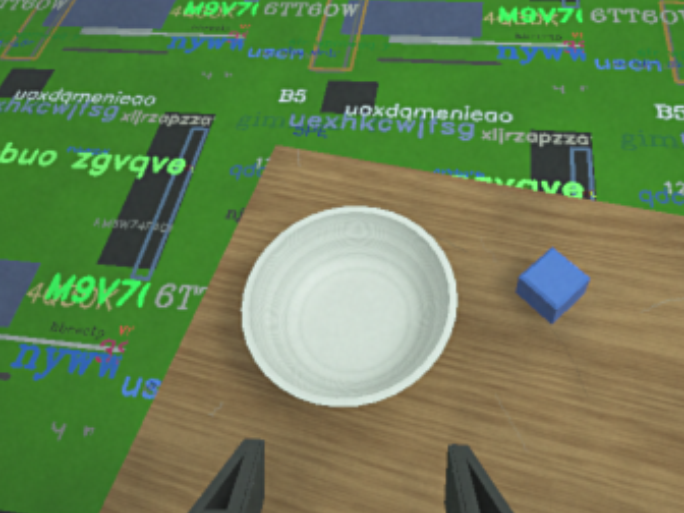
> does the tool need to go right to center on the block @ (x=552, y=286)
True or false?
true
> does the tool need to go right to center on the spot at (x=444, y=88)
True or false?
true
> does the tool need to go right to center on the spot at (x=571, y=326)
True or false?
true
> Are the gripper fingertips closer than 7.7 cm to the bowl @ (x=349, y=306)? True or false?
false
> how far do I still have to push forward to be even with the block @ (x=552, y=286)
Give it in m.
about 0.114 m
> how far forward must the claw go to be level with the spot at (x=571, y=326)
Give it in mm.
about 118 mm
